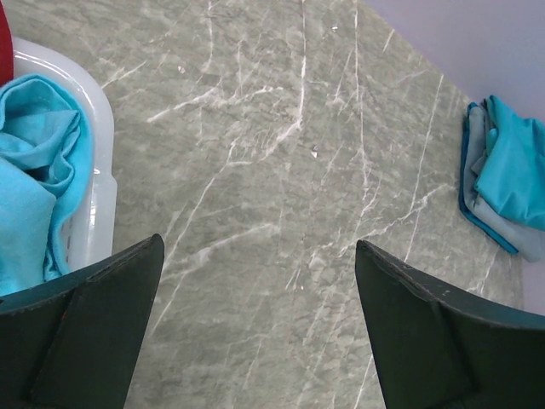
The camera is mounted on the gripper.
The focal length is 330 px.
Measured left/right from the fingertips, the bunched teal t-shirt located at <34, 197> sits 94 mm to the left.
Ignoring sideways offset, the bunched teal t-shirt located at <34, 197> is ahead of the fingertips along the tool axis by 9 mm.
